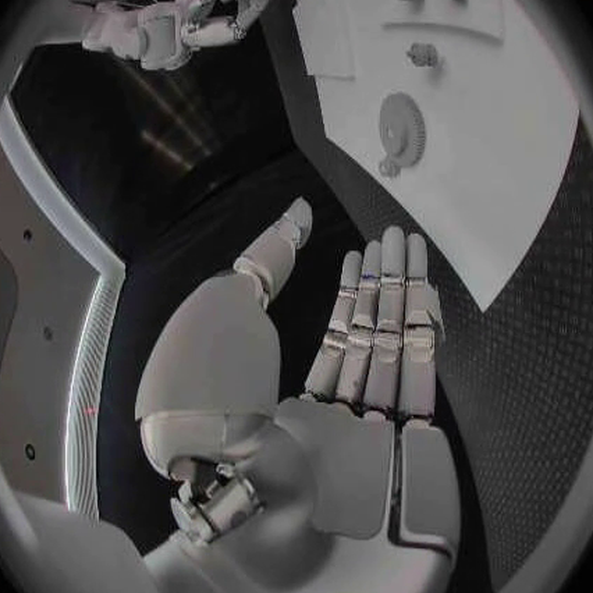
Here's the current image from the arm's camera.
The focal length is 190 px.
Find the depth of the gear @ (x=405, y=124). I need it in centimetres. 12.7 centimetres
